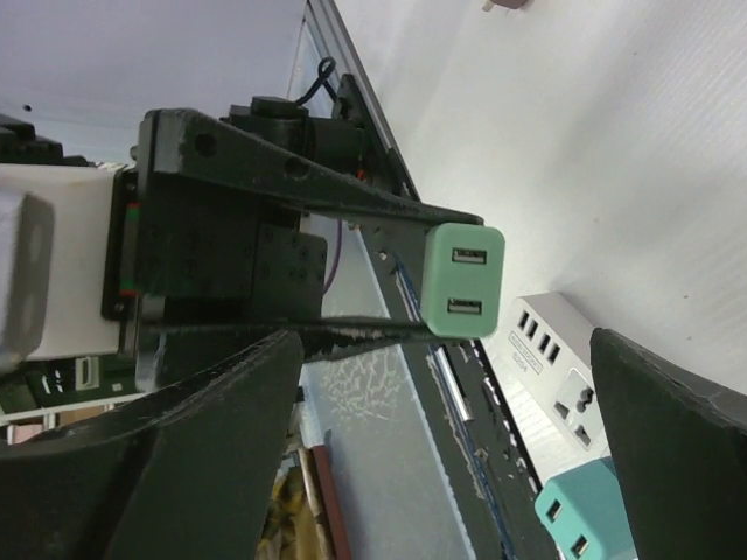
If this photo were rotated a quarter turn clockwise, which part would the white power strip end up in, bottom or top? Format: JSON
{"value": "bottom"}
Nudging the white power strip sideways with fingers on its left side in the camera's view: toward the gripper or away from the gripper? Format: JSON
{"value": "away from the gripper"}
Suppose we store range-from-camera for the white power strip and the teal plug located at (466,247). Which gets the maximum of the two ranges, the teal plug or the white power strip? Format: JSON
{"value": "the white power strip"}
